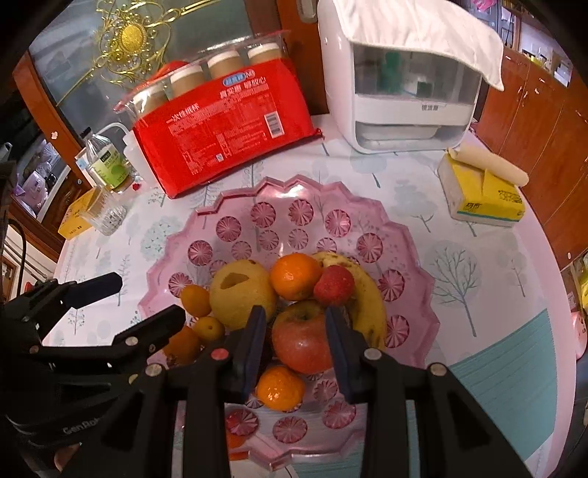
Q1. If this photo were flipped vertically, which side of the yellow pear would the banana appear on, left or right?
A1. right

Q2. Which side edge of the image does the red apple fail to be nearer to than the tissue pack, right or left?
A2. right

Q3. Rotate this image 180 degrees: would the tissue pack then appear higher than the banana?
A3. no

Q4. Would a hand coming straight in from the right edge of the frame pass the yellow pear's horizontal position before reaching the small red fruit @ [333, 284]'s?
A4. no

